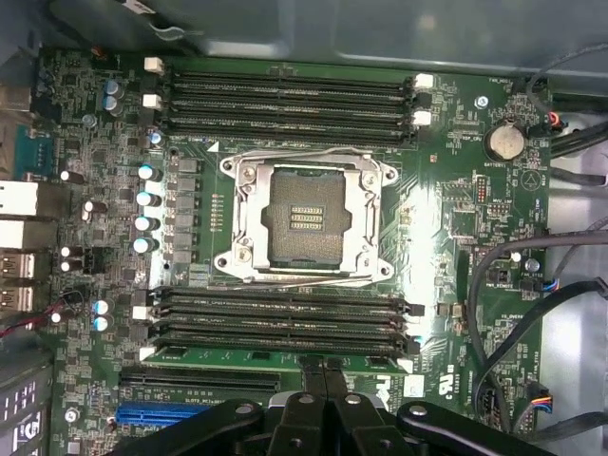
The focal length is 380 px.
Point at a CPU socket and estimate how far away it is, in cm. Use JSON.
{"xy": [307, 213], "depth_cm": 21.5}
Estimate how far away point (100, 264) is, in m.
0.212
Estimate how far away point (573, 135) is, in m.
0.223
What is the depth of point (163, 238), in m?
0.215
